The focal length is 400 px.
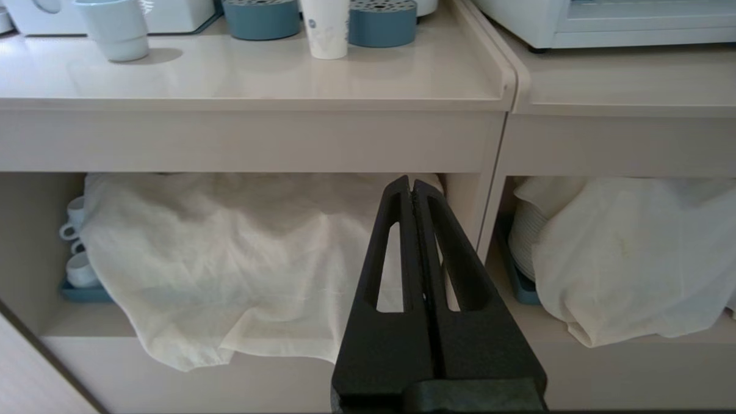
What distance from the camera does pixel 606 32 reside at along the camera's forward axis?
0.546 m

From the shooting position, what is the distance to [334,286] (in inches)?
29.39

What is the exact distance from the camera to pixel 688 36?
0.560 meters

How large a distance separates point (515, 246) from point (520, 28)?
46.2 centimetres

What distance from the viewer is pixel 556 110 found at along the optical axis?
0.451 m

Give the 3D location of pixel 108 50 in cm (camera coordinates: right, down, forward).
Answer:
(-35.2, -21.2, 54.6)

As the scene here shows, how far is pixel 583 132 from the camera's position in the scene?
1.539 ft

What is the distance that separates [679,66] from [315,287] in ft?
2.188

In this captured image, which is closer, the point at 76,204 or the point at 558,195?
the point at 558,195

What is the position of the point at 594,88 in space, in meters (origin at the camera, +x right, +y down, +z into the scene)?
(0.277, -0.145, 0.479)

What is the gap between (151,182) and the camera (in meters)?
0.828

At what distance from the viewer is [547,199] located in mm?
730

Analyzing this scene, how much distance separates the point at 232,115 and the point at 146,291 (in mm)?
498

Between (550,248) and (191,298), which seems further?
(191,298)

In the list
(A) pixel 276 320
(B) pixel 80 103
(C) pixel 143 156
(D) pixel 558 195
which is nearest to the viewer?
(B) pixel 80 103

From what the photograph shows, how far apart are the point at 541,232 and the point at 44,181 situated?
97.1 centimetres

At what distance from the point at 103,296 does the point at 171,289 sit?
17.6cm

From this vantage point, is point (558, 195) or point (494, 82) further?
point (558, 195)

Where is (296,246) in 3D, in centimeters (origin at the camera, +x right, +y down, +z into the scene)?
(-13.1, 7.2, 73.7)

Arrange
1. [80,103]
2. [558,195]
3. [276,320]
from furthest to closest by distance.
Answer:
[276,320] > [558,195] > [80,103]

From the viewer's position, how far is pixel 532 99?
17.89 inches

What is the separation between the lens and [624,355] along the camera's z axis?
78.5cm

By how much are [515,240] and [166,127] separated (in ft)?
2.307
